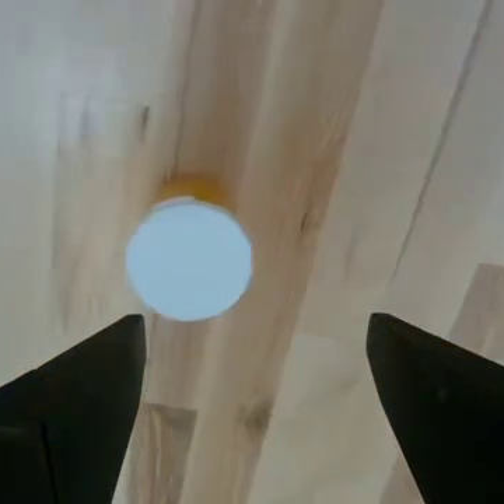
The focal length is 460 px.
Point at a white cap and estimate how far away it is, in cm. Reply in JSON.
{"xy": [191, 244], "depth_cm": 15.8}
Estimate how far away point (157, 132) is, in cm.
20.7
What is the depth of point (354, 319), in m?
0.246
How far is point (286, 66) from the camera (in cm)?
19.9
